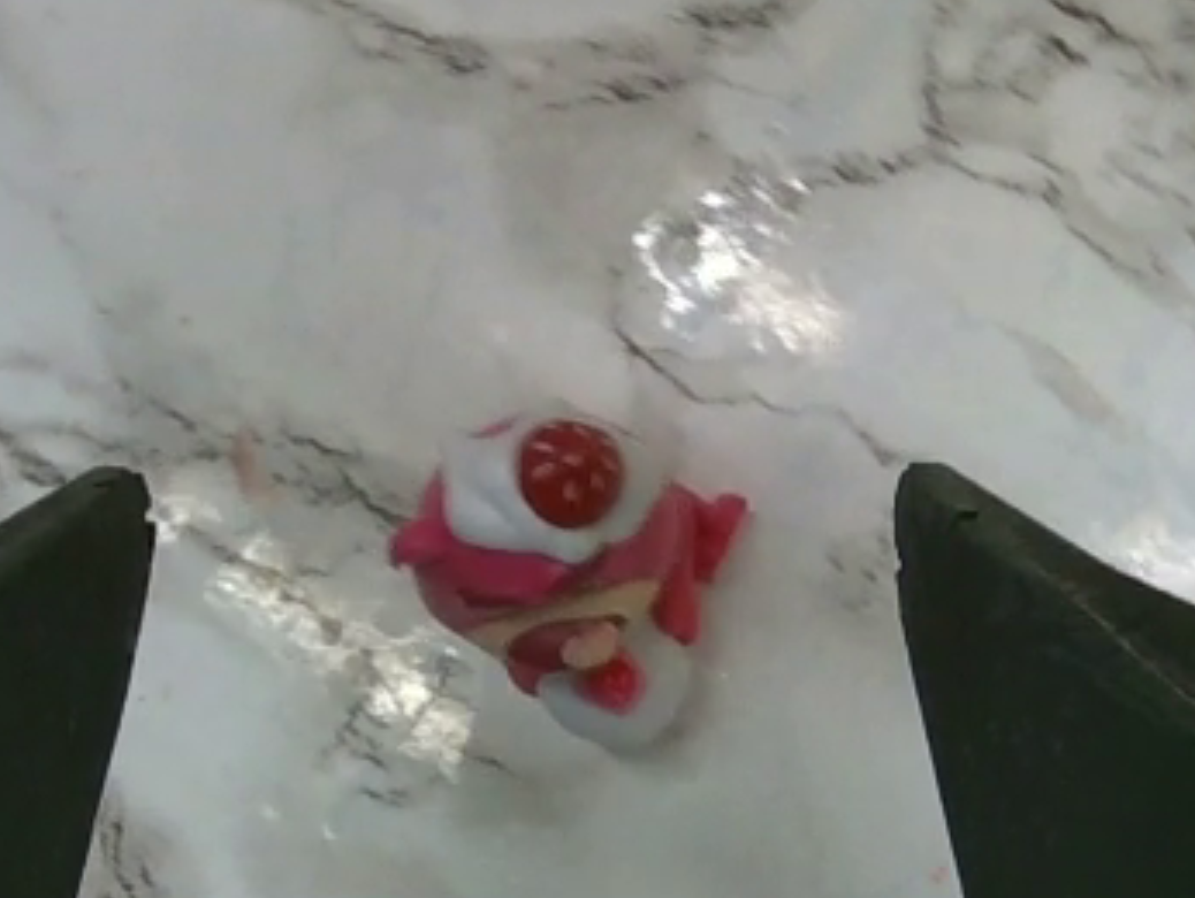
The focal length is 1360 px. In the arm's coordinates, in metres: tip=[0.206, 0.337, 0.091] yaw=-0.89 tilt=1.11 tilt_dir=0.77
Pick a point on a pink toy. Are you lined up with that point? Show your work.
Pink toy: pixel (550, 547)
Where the gripper would land if lowered vertically: (537, 509)
Gap right in the picture: about 0.001 m
Gap up in the picture: about -0.003 m
Picture right, in the arm's axes = (cos(yaw), sin(yaw)) = (cos(-0.89), sin(-0.89)) = (0.629, -0.777)
Picture up, in the arm's axes = (-sin(yaw), cos(yaw)) = (0.777, 0.629)
Move = gap right * picture right + gap up * picture up = 0.001 * (0.629, -0.777) + (-0.003) * (0.777, 0.629) = (-0.002, -0.003) m
New position = tip + move = (0.206, 0.337) + (-0.002, -0.003) = (0.204, 0.334) m
Length of the move = sqrt((-0.002)^2 + (-0.003)^2) = 0.004 m
Lined up (within 0.02 m)? 0.004 < 0.02, so yes
